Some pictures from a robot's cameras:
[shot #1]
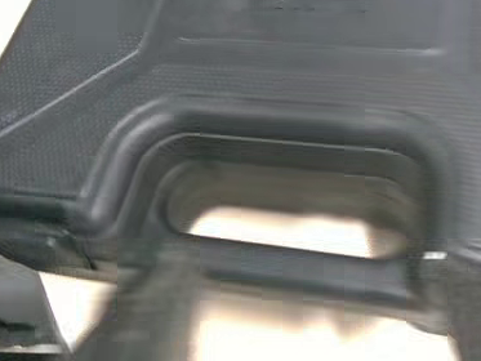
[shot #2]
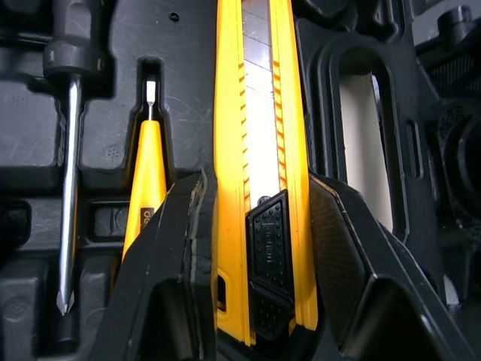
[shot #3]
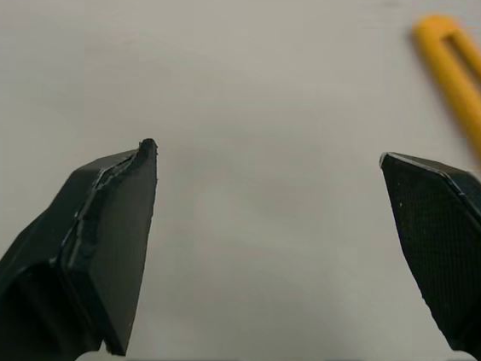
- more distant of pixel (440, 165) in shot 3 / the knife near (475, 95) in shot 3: The knife near (475, 95) in shot 3
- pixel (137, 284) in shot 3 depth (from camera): 79 mm
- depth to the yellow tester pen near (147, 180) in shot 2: 98 mm
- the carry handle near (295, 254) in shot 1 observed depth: 166 mm
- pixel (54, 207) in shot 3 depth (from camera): 62 mm
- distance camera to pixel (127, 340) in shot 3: 72 mm
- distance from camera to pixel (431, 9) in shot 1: 190 mm
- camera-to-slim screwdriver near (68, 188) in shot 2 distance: 94 mm
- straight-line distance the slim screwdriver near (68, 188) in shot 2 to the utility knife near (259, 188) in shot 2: 61 mm
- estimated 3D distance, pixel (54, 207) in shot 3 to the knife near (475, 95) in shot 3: 195 mm
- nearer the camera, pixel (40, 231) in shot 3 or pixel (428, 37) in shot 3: Pixel (40, 231) in shot 3
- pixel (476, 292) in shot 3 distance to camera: 60 mm
